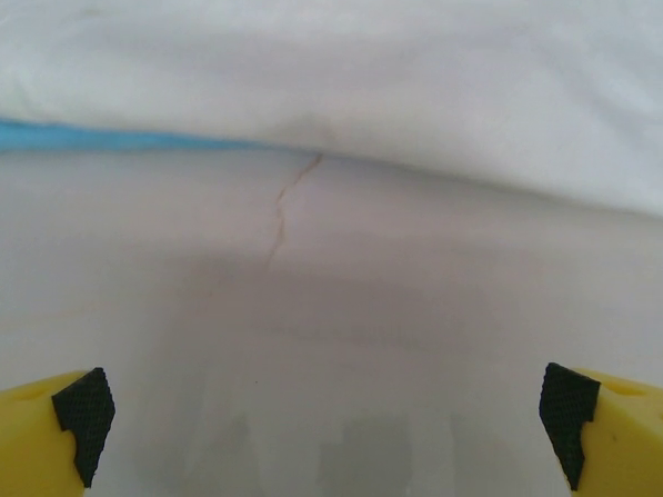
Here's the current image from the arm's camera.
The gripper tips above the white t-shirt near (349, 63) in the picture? No.
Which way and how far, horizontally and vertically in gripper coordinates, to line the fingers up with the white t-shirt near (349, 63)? Right: 1 cm and up: 6 cm.
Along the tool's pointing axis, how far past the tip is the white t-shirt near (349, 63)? 10 cm.
